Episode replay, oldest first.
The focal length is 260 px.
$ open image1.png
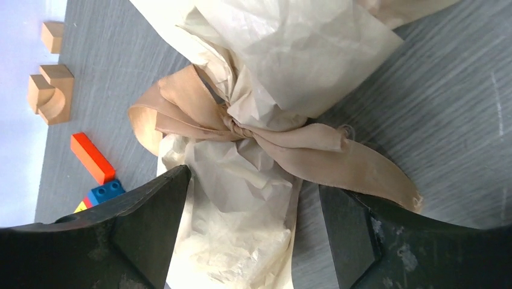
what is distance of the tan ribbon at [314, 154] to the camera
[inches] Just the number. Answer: 4.6
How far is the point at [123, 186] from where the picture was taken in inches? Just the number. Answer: 12.4
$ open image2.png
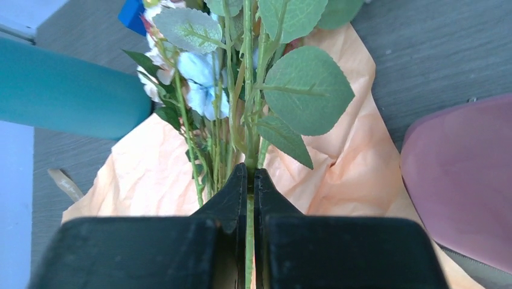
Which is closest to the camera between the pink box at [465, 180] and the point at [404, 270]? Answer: point at [404, 270]
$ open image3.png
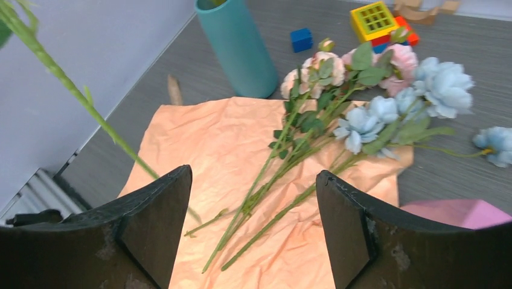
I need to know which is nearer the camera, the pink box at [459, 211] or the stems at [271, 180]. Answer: pink box
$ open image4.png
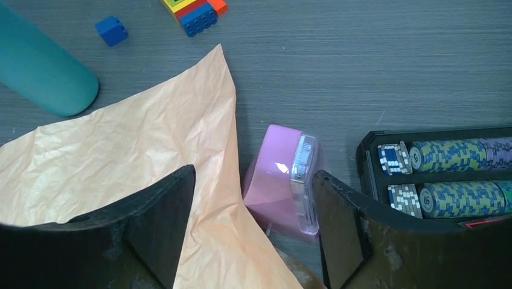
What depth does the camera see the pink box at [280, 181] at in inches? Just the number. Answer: 7.0
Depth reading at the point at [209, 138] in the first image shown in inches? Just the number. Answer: 5.7
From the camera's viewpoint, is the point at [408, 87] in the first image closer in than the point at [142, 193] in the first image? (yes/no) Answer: no
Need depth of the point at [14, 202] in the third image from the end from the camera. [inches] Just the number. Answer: 21.3
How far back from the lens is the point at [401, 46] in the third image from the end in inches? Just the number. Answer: 8.8
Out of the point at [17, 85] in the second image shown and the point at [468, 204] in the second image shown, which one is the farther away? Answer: point at [17, 85] in the second image shown
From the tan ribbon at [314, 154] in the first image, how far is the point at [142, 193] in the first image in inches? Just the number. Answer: 2.9
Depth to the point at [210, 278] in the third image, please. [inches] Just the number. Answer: 16.5
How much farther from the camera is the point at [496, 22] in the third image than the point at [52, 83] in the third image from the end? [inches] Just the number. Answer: 7.9
